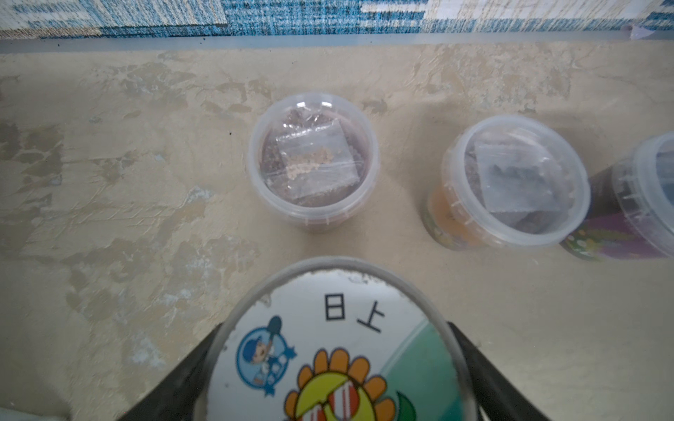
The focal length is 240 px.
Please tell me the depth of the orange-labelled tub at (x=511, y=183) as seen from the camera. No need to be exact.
13 centimeters
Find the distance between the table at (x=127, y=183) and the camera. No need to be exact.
18 centimeters
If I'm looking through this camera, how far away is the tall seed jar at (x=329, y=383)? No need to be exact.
7 centimeters
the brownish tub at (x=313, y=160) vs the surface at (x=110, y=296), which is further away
the surface at (x=110, y=296)
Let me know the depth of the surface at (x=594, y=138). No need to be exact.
21 centimeters
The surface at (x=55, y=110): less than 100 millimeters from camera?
no
